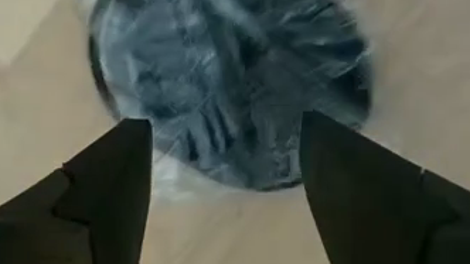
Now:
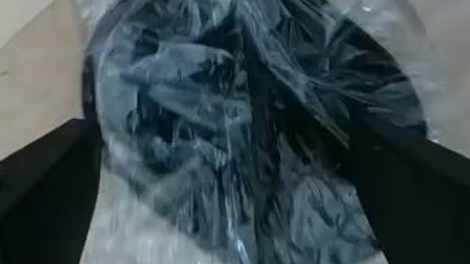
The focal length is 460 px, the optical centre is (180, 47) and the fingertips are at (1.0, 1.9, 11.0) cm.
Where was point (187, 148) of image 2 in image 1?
[172, 88]
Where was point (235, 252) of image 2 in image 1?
[226, 169]
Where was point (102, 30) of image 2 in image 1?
[93, 11]
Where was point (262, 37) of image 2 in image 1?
out of view
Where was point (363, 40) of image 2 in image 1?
out of view
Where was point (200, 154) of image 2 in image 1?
[183, 91]
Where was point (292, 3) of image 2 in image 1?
out of view
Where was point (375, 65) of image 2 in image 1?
out of view
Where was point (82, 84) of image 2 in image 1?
[90, 59]
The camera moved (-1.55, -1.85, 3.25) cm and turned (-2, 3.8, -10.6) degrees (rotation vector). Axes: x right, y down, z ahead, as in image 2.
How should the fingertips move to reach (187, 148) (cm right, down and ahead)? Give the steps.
In image 1: (172, 88)
Lens distortion: small
Corrected for the turn = (172, 88) rotated by (2, -3.8, 10.6) degrees = (136, 67)
Shift in y = 67 - 148 = -81 px
Pixels from centre = 67 - 47 = 20 px
Depth = (focal length * move down - pixels from centre * move ahead) / shift = (460 * (-1.85) - 20 * 3.25) / (-81) = (-851 - 65) / (-81) = -916 / (-81) = 11.3 cm
Right of the camera = (x - centre x) * depth / focal length = (187 - 180) * 11.3 / 460 = 0.2 cm
Down from the camera = (y - centre y) * depth / focal length = (148 - 47) * 11.3 / 460 = 2.5 cm
From the fingertips = (right, down, depth) - fingertips = (0.2, 2.5, 11.3) - (1.0, 1.9, 11.0) = (-0.8, 0.6, 0.3) cm
If I closed now, would that point be between the fingertips? yes
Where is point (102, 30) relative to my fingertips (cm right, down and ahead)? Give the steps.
In image 1: (93, 11)
Lens distortion: small
Corrected for the turn = (93, 11) rotated by (2, -3.8, 10.6) degrees = (71, -24)
Shift in y = -24 - 30 = -54 px
Pixels from centre = -24 - 47 = -71 px
Depth = (focal length * move down - pixels from centre * move ahead) / shift = (460 * (-1.85) - (-71) * 3.25) / (-54) = (-851 - (-230.75)) / (-54) = -620.25 / (-54) = 11.5 cm
Right of the camera = (x - centre x) * depth / focal length = (102 - 180) * 11.5 / 460 = -1.9 cm
Down from the camera = (y - centre y) * depth / focal length = (30 - 47) * 11.5 / 460 = -0.4 cm
From the fingertips = (right, down, depth) - fingertips = (-1.9, -0.4, 11.5) - (1.0, 1.9, 11.0) = (-2.9, -2.3, 0.5) cm
If I closed now, would that point be between the fingertips? no
